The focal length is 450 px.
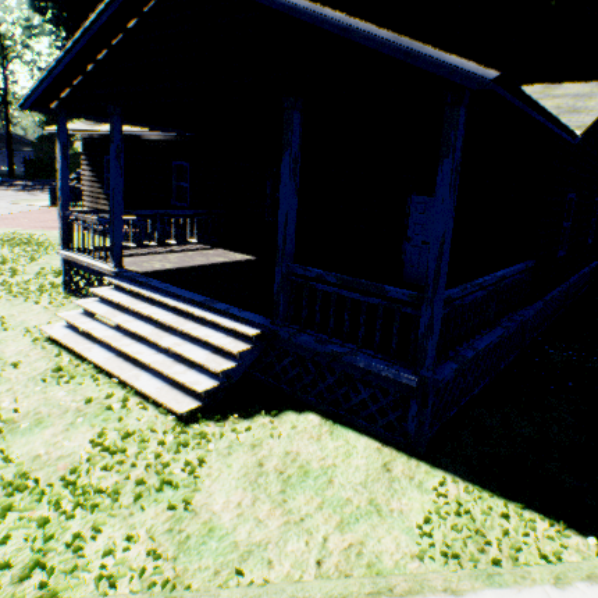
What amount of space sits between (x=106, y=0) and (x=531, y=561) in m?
10.2

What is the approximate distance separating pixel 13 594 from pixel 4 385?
403 centimetres

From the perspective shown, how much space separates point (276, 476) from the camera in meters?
5.36

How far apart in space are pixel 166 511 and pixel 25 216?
25913 millimetres

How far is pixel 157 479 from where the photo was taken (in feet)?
17.3

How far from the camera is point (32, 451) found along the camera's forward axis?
575cm

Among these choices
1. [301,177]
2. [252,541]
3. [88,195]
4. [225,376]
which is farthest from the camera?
[88,195]

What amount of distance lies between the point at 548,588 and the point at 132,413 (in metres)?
5.26

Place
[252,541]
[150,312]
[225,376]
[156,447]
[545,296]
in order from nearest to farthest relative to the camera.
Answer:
1. [252,541]
2. [156,447]
3. [225,376]
4. [150,312]
5. [545,296]

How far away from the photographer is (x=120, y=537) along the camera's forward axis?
4.52 m

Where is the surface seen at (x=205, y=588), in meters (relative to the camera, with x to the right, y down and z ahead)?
(-0.72, 2.32, 3.97)

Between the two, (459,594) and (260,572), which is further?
(260,572)

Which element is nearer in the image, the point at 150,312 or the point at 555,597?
the point at 555,597

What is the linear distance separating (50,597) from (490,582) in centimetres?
354

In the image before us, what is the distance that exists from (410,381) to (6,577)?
4.14 meters

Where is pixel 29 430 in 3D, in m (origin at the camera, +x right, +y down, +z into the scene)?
(-3.28, 1.58, 6.16)

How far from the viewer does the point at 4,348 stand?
8571mm

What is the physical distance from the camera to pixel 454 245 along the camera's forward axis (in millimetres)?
9954

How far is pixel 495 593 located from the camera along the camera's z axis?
3801mm

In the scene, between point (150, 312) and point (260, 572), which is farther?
point (150, 312)

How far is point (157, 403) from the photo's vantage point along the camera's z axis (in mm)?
6858

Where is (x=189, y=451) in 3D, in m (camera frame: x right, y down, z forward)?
(-1.27, 1.81, 5.79)

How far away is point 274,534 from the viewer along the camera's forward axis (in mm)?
4544
